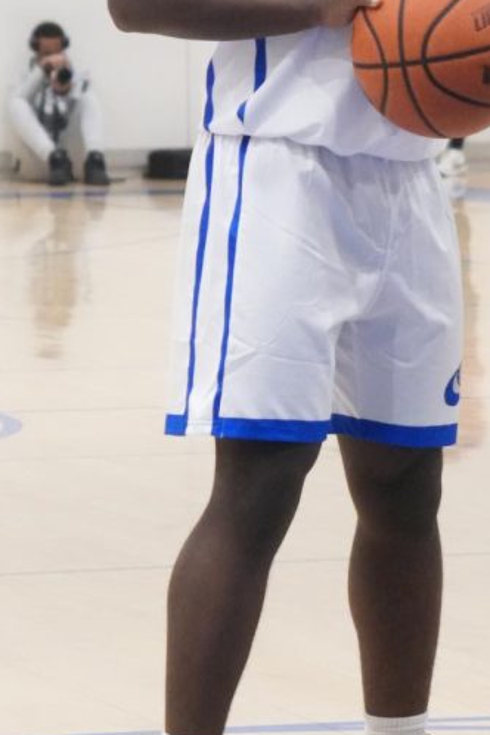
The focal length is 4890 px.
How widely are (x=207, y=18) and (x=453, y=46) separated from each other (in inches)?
14.1

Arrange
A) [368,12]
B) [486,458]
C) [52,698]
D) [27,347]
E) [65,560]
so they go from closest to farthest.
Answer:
[368,12]
[52,698]
[65,560]
[486,458]
[27,347]

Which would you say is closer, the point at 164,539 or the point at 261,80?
the point at 261,80

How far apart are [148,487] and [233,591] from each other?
562cm

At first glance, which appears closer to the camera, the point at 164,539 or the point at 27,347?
the point at 164,539

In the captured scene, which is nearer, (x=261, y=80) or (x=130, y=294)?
(x=261, y=80)

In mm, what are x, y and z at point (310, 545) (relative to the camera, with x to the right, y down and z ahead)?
(150, 407, 11209)

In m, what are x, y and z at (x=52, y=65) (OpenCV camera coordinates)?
(-1.26, -1.97, 31.98)

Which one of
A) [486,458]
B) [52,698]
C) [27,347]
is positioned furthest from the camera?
[27,347]

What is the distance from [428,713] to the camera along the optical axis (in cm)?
847

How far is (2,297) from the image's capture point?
20.0 metres

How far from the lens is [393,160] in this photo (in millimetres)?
7019

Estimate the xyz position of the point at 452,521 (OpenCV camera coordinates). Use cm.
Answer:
(50, 37, 1172)

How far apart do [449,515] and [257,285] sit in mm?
5075

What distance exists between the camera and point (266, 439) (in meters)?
6.83

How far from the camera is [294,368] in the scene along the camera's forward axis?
6.80 m

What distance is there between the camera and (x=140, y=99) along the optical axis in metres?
33.3

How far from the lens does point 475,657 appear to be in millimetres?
9319

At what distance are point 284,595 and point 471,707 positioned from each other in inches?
66.5

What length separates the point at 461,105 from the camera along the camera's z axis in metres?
6.75

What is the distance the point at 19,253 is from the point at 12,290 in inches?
113

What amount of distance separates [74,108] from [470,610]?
22365mm

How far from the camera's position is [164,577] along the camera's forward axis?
10549 mm
